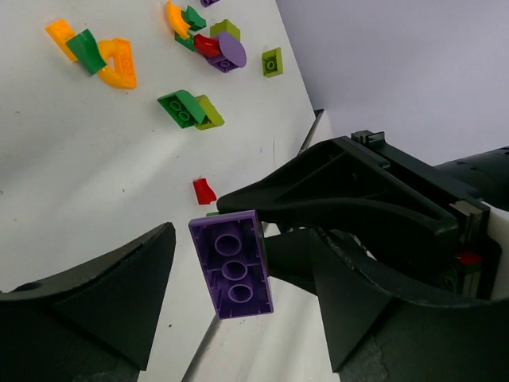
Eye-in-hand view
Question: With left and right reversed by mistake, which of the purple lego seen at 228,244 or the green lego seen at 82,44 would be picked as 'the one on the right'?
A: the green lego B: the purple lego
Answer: A: the green lego

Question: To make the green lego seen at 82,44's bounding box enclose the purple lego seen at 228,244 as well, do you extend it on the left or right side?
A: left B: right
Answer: B: right

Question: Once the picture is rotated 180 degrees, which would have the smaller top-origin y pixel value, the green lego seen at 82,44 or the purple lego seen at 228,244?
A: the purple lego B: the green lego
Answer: A: the purple lego

